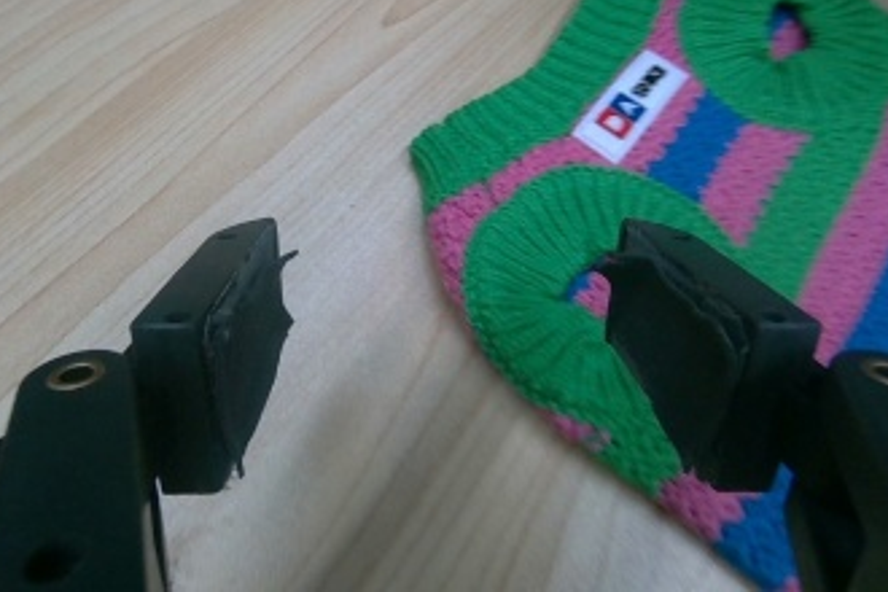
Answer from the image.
### How far should the jaws open to grab the white label? Report lengths in millimetres. A rough figure will do. Just the number.
15

### I want to know how far the white label seen at 617,119 is from the green ribbed armhole seen at 515,119. Report lengths in millimetres. A rough figure will do. Just the number.
27

